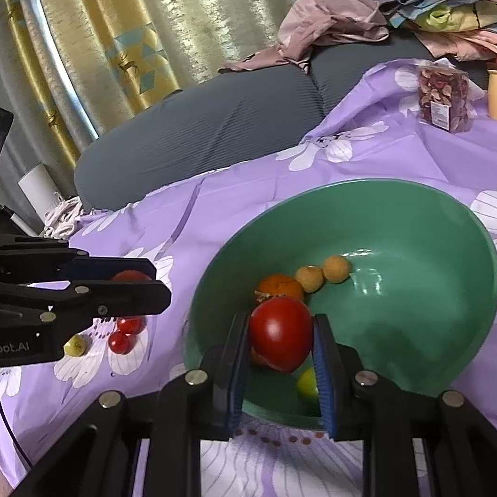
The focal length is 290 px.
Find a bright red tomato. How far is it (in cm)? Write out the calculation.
Position in the image: (283, 321)
Endpoints: (281, 295), (281, 371)
Apparent size = 371 − 295 = 76 px
Actual size ≈ 3.0 cm
Depth = focal length × actual size / apparent size = 290 × 3.0 / 76 = 11.4 cm
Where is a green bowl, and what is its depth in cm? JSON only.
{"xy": [416, 304], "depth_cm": 21.3}
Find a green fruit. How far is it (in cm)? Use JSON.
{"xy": [306, 387], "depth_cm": 16.8}
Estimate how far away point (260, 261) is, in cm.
26.1
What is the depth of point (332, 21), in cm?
45.0
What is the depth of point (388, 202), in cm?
23.6
